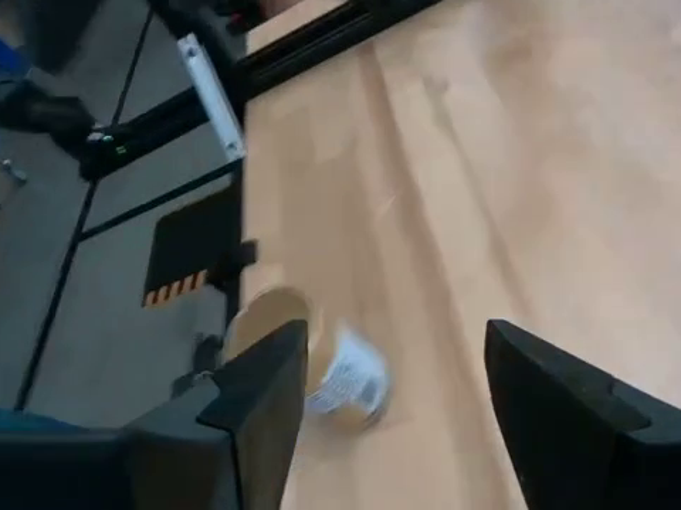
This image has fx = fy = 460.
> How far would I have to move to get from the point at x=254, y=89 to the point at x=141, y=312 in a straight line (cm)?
145.6 cm
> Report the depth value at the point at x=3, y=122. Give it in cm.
60.3 cm
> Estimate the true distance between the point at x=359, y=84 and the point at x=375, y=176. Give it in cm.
15.0 cm
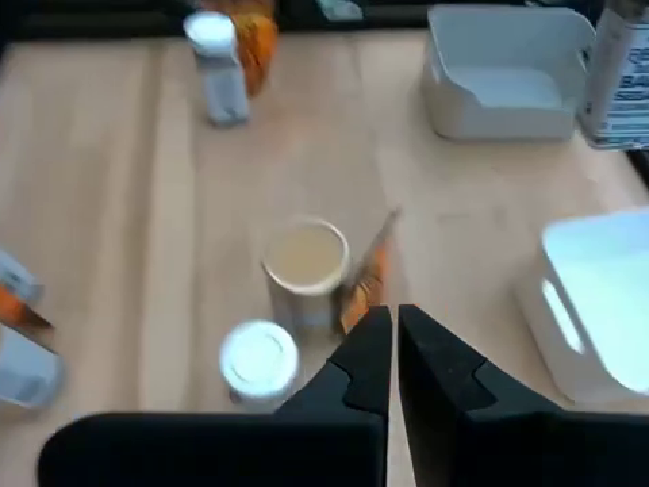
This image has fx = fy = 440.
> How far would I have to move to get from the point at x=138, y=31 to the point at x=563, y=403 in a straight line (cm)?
63.3 cm
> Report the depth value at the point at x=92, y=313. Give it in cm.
38.3 cm
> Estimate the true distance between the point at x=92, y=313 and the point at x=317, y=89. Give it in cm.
34.6 cm
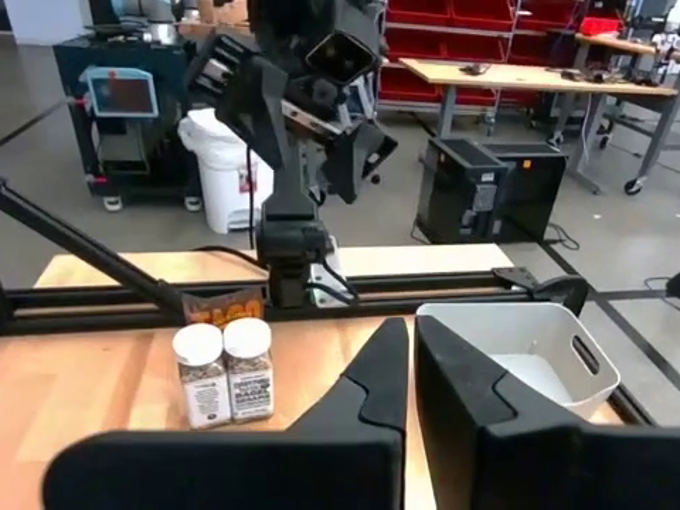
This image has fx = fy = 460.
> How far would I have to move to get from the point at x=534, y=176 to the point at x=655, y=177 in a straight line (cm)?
212.1 cm
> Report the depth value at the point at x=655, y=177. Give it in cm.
376.8 cm
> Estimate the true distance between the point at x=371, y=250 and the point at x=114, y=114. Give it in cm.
214.6 cm
